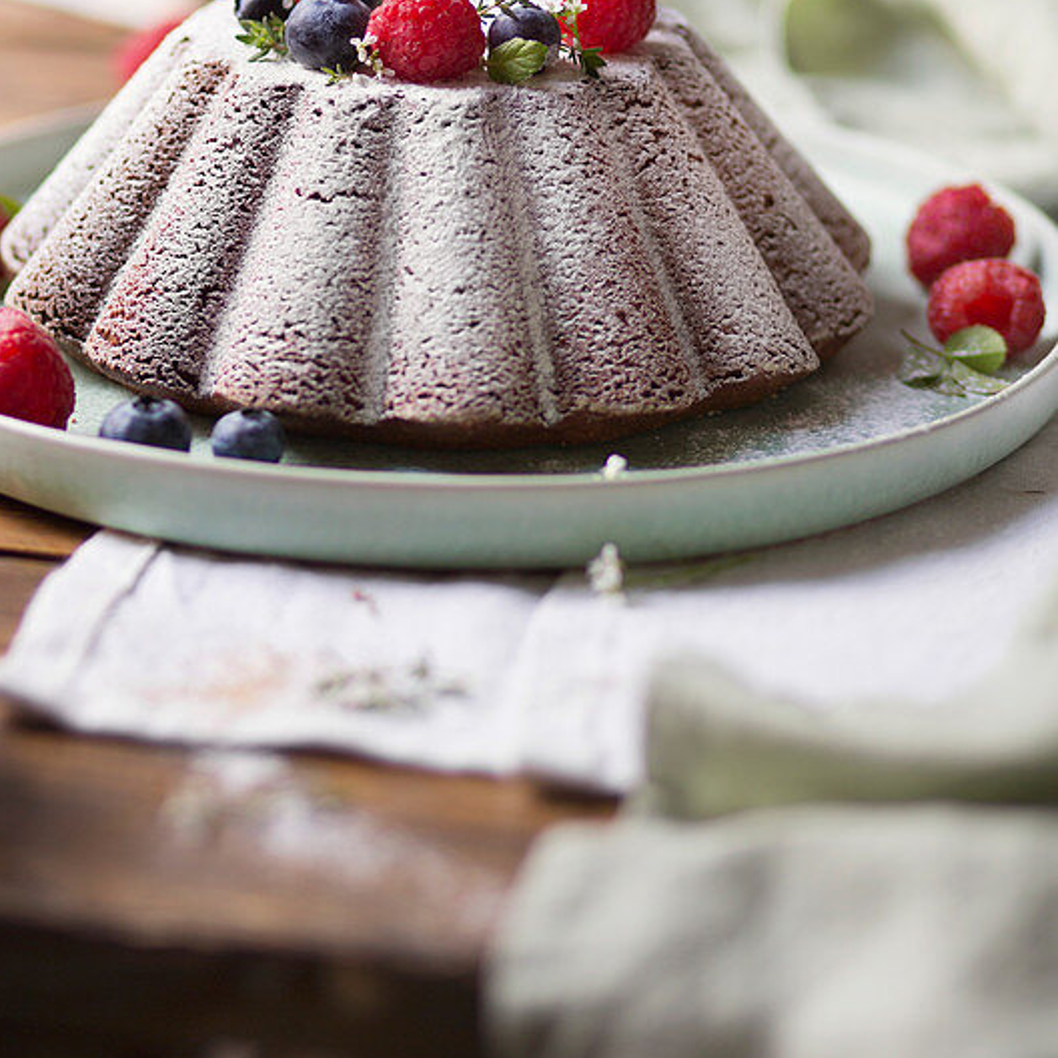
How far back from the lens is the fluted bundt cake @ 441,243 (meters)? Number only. 0.732
